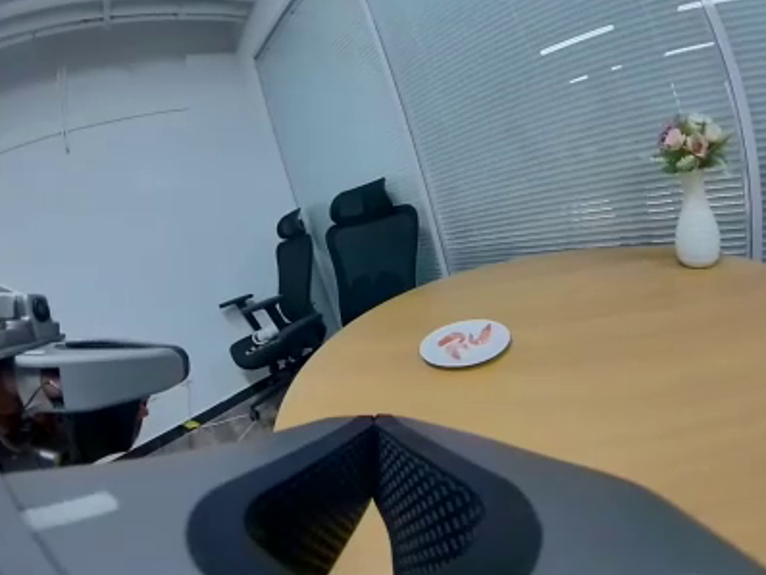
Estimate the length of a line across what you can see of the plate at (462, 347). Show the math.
Actual span ≈ 15.2 cm
Opposite edges: (420, 351), (511, 336)
Apparent span = √((511 − 420)² + (351 − 336)²) = 92 px
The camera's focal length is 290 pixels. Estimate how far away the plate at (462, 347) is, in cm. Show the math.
Distance from the camera = focal length × actual span ÷ apparent span = 290 × 15.2 ÷ 92 = 47.9 cm
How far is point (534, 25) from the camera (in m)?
0.640
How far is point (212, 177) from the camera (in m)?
1.758
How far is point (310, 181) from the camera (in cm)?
172.7
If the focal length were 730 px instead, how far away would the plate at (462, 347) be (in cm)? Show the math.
Distance from the camera = focal length × actual span ÷ apparent span = 730 × 15.2 ÷ 92 = 120.6 cm
